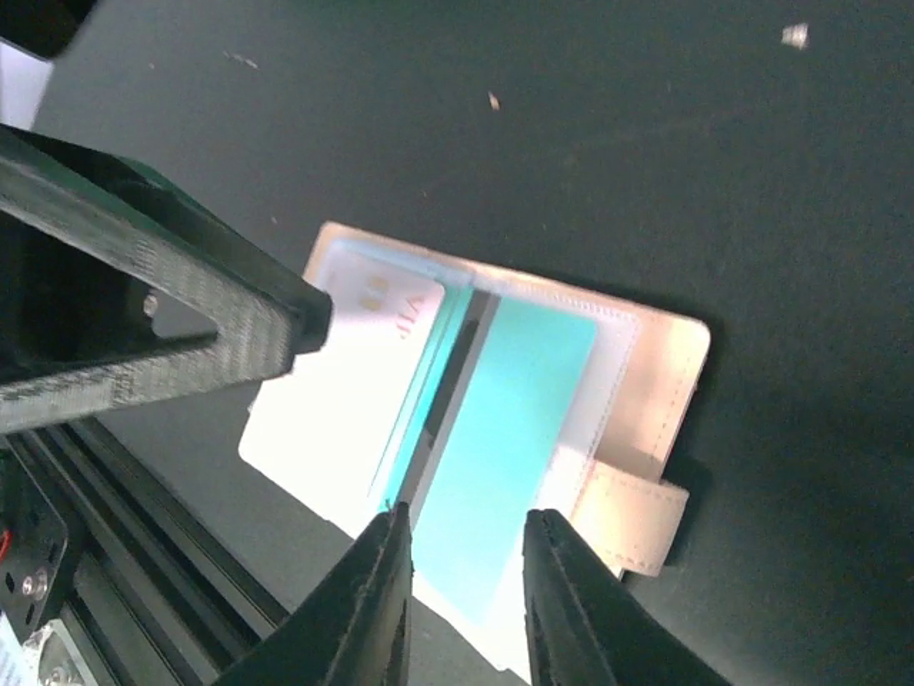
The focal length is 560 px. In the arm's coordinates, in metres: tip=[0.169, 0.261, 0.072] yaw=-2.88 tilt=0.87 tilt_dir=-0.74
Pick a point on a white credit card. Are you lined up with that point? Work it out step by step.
White credit card: pixel (322, 420)
Going straight down, the gripper lands at: (578, 523)
Gap right in the picture ~ -0.099 m
Gap up in the picture ~ 0.032 m
Picture right, in the arm's axes = (cos(yaw), sin(yaw)) = (cos(-2.88), sin(-2.88)) = (-0.966, -0.259)
Picture up, in the arm's axes = (-sin(yaw), cos(yaw)) = (0.259, -0.966)
Move = gap right * picture right + gap up * picture up = -0.099 * (-0.966, -0.259) + 0.032 * (0.259, -0.966) = (0.104, -0.005) m
Target = tip + move = (0.169, 0.261) + (0.104, -0.005) = (0.273, 0.256) m
Length of the move = sqrt(0.104**2 + (-0.005)**2) = 0.104 m
Lined up (within 0.02 m)? 0.104 >= 0.02, so no
